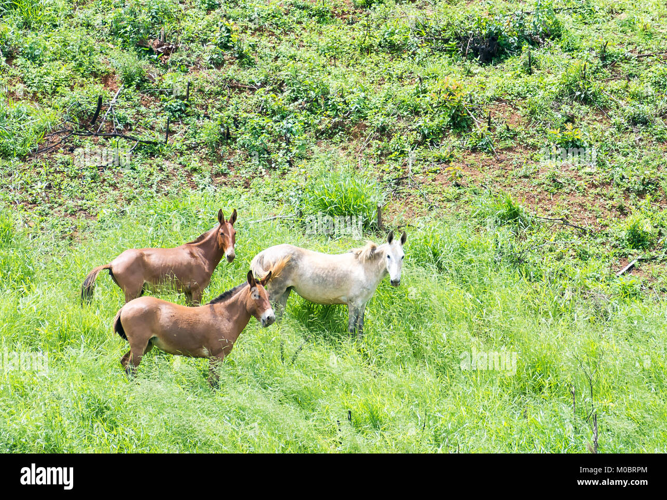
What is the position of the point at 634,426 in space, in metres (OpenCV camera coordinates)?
(2.76, 1.62, 12.34)

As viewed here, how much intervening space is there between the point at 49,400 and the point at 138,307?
119cm

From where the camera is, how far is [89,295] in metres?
15.3

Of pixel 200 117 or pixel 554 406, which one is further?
pixel 200 117

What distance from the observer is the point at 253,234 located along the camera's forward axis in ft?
61.0

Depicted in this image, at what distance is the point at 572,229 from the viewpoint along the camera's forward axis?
781 inches

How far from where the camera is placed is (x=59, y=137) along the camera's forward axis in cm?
2361

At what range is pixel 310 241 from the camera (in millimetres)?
18797

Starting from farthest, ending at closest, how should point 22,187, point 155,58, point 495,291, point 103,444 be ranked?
point 155,58 → point 22,187 → point 495,291 → point 103,444

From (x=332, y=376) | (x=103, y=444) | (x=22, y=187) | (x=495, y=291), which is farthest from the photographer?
(x=22, y=187)

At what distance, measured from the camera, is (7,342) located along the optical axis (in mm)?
14329

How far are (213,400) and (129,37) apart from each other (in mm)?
16168

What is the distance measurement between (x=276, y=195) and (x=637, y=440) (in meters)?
10.0

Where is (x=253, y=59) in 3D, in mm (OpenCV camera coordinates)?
(-1613, -3826, 27094)

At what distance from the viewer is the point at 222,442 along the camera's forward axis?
11.7 meters

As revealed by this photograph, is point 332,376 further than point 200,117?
No

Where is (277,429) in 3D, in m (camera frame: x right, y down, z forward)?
(-0.50, 1.60, 11.99)

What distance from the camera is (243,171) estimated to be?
2252 centimetres

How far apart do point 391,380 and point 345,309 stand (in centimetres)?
270

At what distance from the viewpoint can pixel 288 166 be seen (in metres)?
22.5

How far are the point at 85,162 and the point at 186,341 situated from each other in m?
10.4

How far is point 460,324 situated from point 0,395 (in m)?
5.73

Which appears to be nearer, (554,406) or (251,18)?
(554,406)
